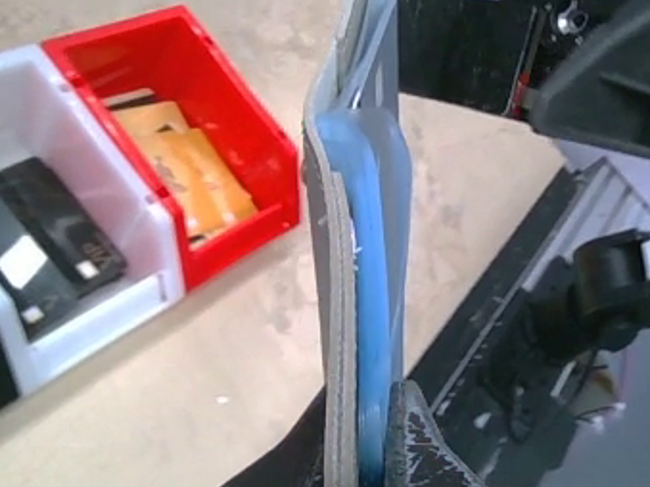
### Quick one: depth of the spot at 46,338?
The spot at 46,338 sits about 0.455 m away.

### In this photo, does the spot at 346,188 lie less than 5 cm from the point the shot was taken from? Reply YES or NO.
NO

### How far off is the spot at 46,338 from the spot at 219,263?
They're about 0.132 m apart.

